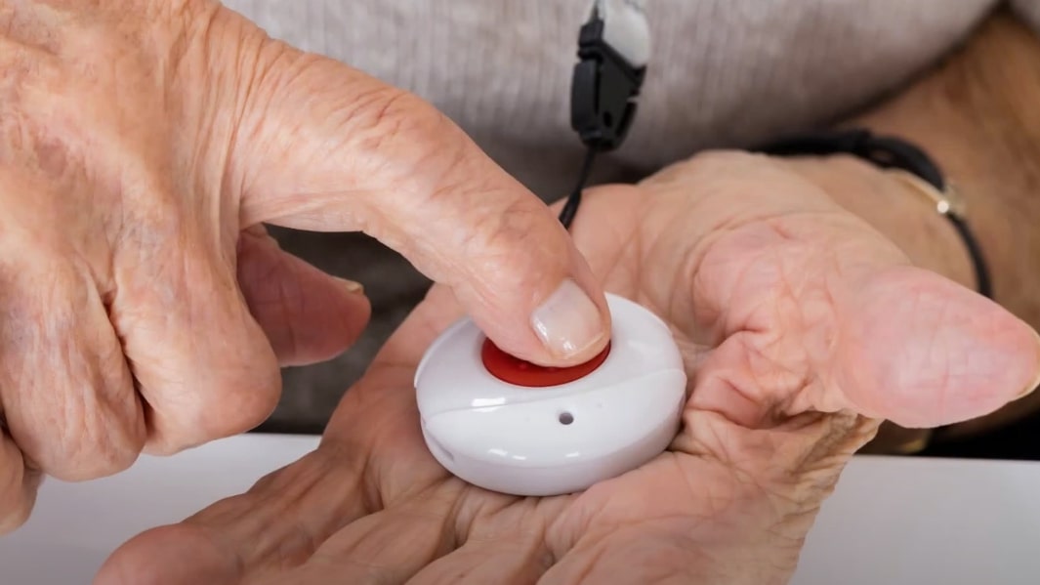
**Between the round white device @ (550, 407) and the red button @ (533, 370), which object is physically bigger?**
The round white device.

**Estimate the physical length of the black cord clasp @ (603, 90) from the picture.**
1 inch.

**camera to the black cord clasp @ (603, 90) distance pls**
11 inches.

